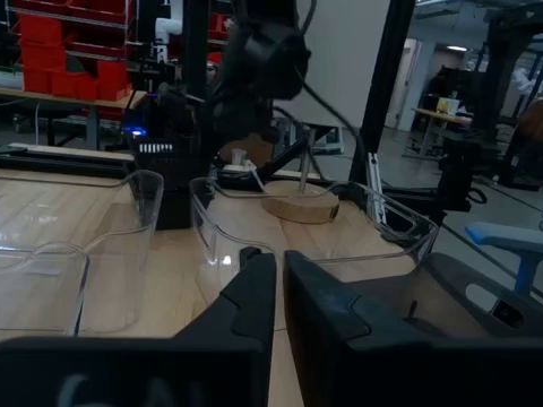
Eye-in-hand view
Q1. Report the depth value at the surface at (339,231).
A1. 63.5 centimetres

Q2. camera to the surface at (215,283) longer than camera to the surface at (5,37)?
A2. no

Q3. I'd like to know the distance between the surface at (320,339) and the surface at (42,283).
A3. 38.7 centimetres

